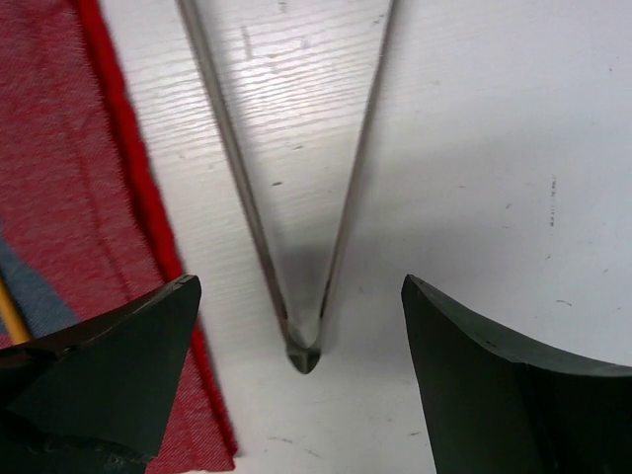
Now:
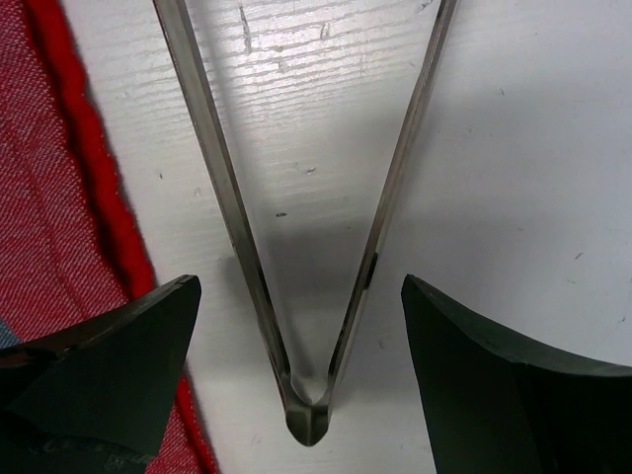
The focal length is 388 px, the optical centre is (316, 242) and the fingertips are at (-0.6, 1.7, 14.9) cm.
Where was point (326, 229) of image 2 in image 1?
[312, 195]
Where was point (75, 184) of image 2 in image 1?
[115, 163]
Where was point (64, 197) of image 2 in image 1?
[106, 173]
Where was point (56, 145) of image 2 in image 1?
[102, 132]
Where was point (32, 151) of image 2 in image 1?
[82, 138]
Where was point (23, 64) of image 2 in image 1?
[79, 72]
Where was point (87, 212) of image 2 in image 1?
[124, 185]
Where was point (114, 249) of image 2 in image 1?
[144, 215]
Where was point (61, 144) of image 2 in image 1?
[106, 131]
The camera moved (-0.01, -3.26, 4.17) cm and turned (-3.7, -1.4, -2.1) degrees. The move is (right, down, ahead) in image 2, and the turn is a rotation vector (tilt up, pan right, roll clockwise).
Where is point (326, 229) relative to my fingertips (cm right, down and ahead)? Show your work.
Match in image 1: (312, 195)
Lens distortion: small
Without the rotation = (312, 195) rotated by (3.7, 1.4, 2.1) degrees = (324, 169)
Shift in y = 169 - 229 = -60 px
Pixels from centre = 169 - 242 = -73 px
Depth = (focal length * move down - pixels from centre * move ahead) / shift = (388 * (-3.26) - (-73) * 4.17) / (-60) = (-1264.88 - (-304.41)) / (-60) = -960.47 / (-60) = 16.0 cm
Right of the camera = (x - centre x) * depth / focal length = (326 - 316) * 16.0 / 388 = 0.4 cm
Down from the camera = (y - centre y) * depth / focal length = (229 - 242) * 16.0 / 388 = -0.5 cm
Offset = (right, down, depth) - fingertips = (0.4, -0.5, 16.0) - (-0.6, 1.7, 14.9) = (1.0, -2.2, 1.1) cm
Between the fingers? no
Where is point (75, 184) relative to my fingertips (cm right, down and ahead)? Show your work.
Match in image 1: (115, 163)
Lens distortion: small
Without the rotation = (115, 163) rotated by (3.7, 1.4, 2.1) degrees = (127, 130)
Shift in y = 130 - 184 = -54 px
Pixels from centre = 130 - 242 = -112 px
Depth = (focal length * move down - pixels from centre * move ahead) / shift = (388 * (-3.26) - (-112) * 4.17) / (-54) = (-1264.88 - (-467.04)) / (-54) = -797.84 / (-54) = 14.8 cm
Right of the camera = (x - centre x) * depth / focal length = (75 - 316) * 14.8 / 388 = -9.2 cm
Down from the camera = (y - centre y) * depth / focal length = (184 - 242) * 14.8 / 388 = -2.2 cm
Offset = (right, down, depth) - fingertips = (-9.2, -2.2, 14.8) - (-0.6, 1.7, 14.9) = (-8.6, -3.9, -0.1) cm
Between the fingers? no
